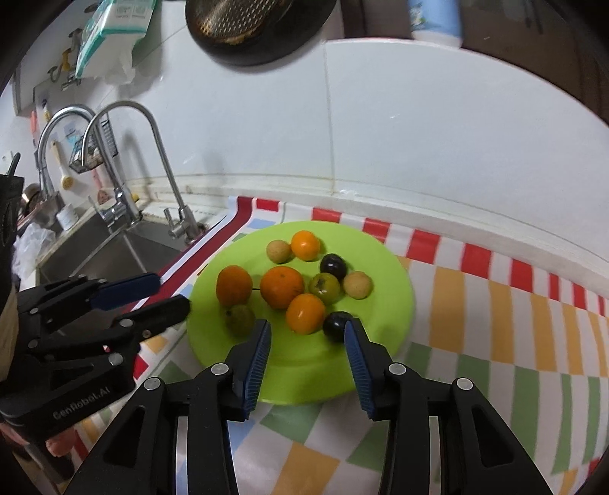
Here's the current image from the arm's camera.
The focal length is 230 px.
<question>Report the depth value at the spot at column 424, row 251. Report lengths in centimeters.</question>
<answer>It's about 26.1 cm away.</answer>
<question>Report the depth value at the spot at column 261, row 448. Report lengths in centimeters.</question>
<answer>About 12.9 cm.</answer>
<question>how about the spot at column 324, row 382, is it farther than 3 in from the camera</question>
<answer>Yes.</answer>
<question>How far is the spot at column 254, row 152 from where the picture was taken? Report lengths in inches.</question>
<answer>I'd estimate 12.6 in.</answer>
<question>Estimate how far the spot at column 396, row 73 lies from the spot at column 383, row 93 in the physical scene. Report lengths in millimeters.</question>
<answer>That's roughly 29 mm.</answer>
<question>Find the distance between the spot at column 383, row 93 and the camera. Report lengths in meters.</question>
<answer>Somewhere near 0.195 m.</answer>
